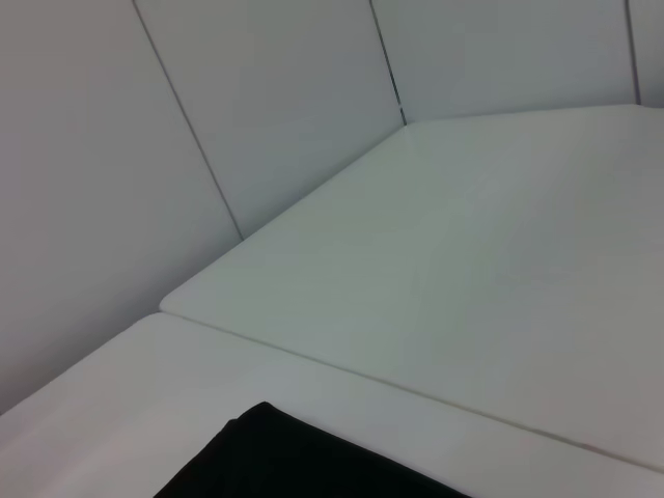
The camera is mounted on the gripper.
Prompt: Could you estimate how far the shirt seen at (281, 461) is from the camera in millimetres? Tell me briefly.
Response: The camera is 479 mm from the shirt seen at (281, 461).

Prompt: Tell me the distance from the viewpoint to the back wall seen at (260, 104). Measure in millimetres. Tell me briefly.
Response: It's 922 mm away.

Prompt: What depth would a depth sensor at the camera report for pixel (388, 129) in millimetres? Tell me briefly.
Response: 1095 mm, roughly.

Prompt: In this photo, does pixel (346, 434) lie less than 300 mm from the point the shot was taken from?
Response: no

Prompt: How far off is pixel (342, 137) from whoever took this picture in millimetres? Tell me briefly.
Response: Its depth is about 1032 mm.

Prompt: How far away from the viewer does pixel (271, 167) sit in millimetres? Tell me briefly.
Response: The camera is 955 mm from pixel (271, 167).

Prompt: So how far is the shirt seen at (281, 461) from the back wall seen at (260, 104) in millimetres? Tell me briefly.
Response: About 584 mm, straight-line.

